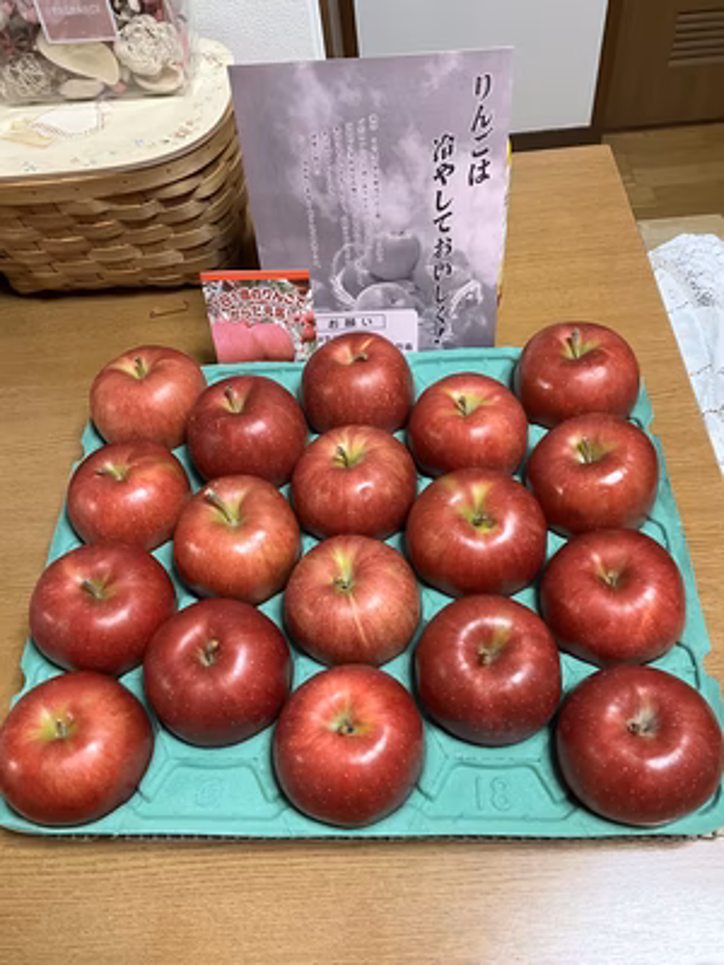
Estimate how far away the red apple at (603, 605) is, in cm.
50.5
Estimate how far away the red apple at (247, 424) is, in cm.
61.3
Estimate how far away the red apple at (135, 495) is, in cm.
58.1
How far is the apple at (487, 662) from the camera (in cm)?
49.1
